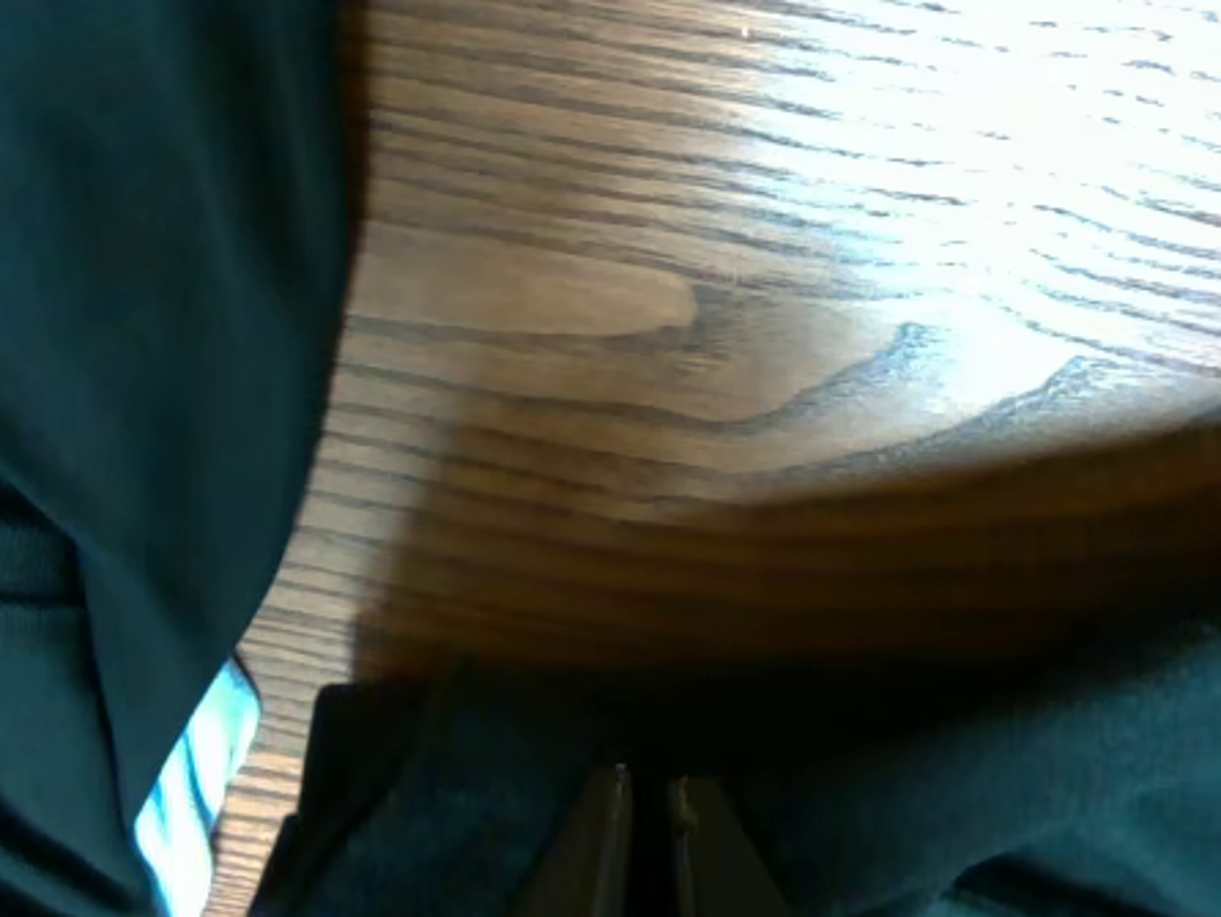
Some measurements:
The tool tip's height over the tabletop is 8.0 centimetres.
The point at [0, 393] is 2.0 centimetres above the tabletop.
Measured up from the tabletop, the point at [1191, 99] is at 0.0 centimetres.
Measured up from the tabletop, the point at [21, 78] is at 1.5 centimetres.
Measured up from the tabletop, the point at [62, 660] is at 2.6 centimetres.
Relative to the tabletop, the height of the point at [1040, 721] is 1.6 centimetres.
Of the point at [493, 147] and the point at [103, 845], the point at [103, 845] is higher.
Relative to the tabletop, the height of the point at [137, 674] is 2.1 centimetres.
